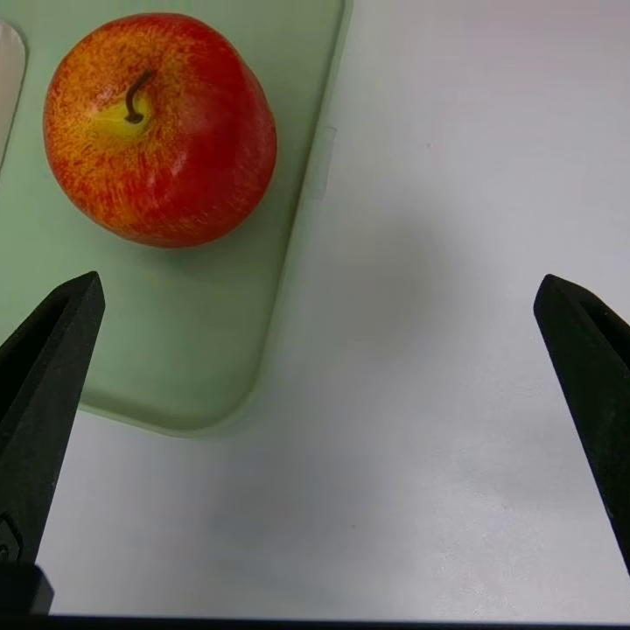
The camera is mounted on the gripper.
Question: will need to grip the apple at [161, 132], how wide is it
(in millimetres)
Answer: Approx. 74 mm.

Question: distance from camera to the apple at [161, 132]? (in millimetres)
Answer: Approx. 177 mm.

